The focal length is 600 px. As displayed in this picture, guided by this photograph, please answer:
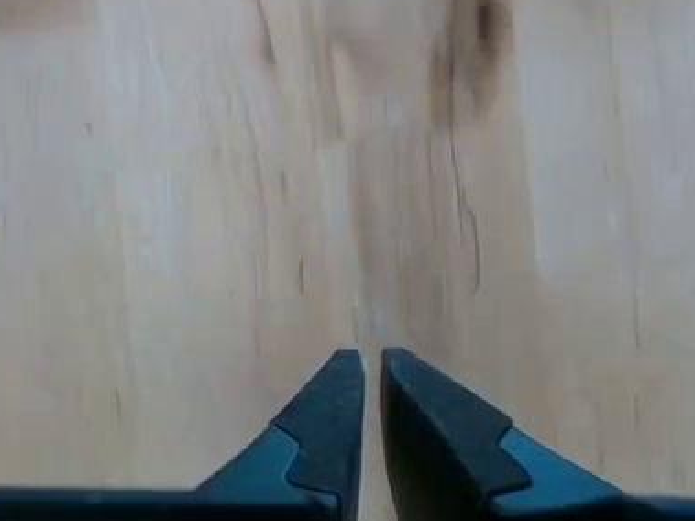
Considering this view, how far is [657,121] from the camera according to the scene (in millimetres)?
130

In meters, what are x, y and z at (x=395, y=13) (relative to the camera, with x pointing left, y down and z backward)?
(-0.010, -0.053, -0.130)

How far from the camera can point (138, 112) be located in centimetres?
12.8

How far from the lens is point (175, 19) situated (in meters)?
0.130

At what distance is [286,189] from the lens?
0.128 meters

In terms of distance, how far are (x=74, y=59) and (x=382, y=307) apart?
8.7cm

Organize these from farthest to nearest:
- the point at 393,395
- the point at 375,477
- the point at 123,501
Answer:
1. the point at 375,477
2. the point at 393,395
3. the point at 123,501

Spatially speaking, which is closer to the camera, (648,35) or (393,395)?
(393,395)

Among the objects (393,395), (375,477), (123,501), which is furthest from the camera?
(375,477)

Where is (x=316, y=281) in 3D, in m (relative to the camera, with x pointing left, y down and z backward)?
(0.007, 0.005, -0.127)

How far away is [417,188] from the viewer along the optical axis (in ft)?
0.420

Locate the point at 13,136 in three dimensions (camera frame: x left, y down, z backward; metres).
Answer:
(0.074, -0.028, -0.128)

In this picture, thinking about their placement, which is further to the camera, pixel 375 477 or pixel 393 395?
pixel 375 477

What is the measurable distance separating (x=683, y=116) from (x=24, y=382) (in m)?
0.152

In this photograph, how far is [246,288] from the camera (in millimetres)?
127

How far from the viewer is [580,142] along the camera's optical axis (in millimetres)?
129

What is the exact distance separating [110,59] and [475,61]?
79 millimetres

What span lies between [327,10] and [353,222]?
46 mm

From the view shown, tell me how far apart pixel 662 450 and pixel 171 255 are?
11.1 cm

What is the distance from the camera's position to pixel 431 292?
5.00 inches

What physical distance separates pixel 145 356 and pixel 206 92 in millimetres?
59

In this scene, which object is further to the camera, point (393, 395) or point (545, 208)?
point (545, 208)

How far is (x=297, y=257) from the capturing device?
0.417 ft
